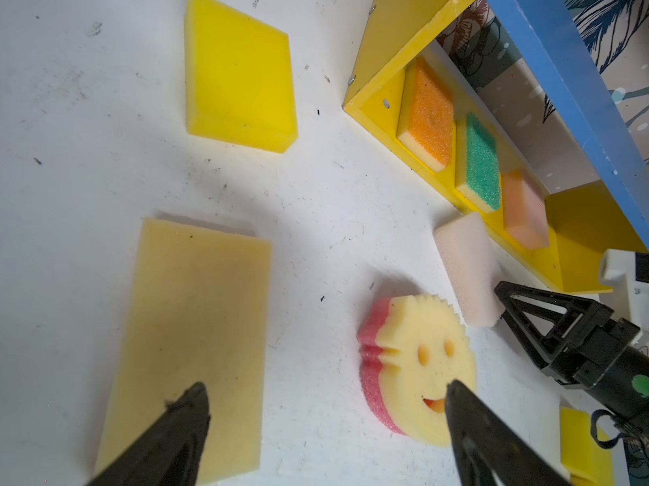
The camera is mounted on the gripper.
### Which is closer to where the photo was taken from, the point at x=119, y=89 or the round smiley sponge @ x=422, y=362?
I'd say the point at x=119, y=89.

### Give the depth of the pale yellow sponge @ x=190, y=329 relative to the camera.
I'd say 13.9 centimetres.

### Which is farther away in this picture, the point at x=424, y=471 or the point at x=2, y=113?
I'd go with the point at x=424, y=471.

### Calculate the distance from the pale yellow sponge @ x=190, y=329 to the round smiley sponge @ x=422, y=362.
Looks like 16.7 centimetres.

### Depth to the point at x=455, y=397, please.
Around 8.9 centimetres.

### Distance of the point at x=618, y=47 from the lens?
It's about 42.3 centimetres away.

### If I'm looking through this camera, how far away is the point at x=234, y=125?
The point at x=234, y=125 sits about 17.5 centimetres away.

